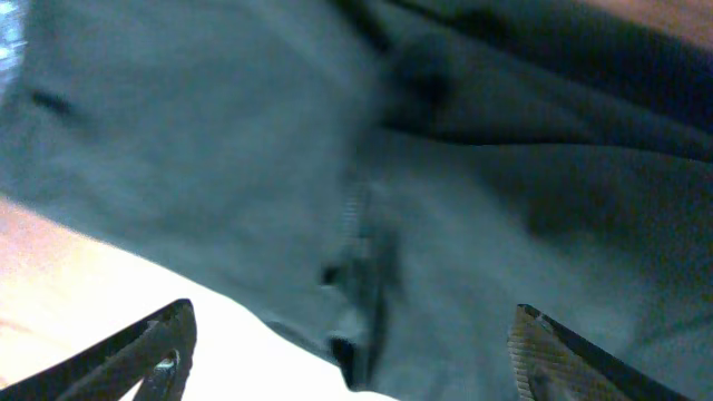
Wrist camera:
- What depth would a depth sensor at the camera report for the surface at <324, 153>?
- 169 millimeters
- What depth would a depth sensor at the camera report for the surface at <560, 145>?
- 146 millimeters
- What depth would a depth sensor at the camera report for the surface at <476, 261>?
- 159 millimeters
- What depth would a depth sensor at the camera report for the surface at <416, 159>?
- 154 millimeters
